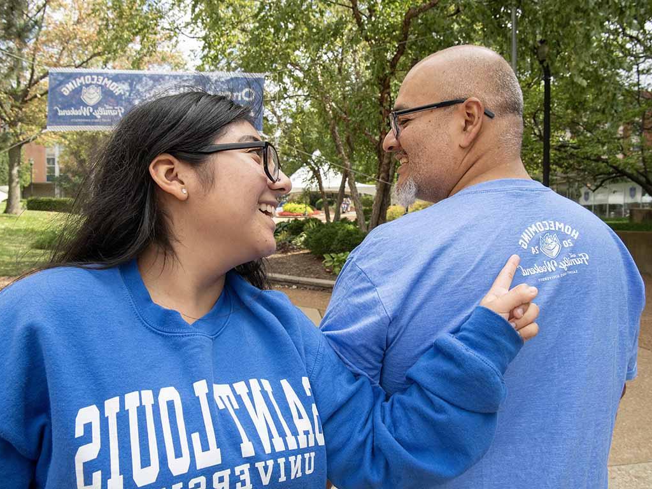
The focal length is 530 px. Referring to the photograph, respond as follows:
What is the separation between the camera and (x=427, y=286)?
1.37 metres

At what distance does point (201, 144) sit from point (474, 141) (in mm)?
843

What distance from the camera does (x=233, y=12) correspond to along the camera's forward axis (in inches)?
472

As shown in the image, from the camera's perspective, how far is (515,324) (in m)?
1.29

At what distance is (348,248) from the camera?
40.3ft

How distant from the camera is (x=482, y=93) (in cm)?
170

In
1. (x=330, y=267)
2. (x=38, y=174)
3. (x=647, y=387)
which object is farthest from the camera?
(x=38, y=174)

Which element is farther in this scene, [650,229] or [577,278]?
[650,229]

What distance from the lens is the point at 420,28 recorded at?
938 centimetres

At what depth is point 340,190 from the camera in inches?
885

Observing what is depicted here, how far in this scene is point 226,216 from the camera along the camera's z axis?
55.4 inches

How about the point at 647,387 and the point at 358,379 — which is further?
the point at 647,387

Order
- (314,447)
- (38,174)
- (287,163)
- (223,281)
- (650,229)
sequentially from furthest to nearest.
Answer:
(38,174) → (287,163) → (650,229) → (223,281) → (314,447)

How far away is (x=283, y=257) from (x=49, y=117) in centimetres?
636

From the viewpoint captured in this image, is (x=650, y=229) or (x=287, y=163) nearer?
(x=650, y=229)

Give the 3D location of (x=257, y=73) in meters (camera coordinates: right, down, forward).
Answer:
(-1.24, -3.09, 9.63)

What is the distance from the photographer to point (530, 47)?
7.74 m

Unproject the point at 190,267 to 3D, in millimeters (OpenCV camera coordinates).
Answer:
(-370, 63, 1443)

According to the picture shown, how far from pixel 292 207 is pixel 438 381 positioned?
90.7 ft

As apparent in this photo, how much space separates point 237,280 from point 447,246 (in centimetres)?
61

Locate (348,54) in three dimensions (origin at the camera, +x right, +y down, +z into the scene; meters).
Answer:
(0.58, -4.87, 13.73)

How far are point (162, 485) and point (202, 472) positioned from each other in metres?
0.08

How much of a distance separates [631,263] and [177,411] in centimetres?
137
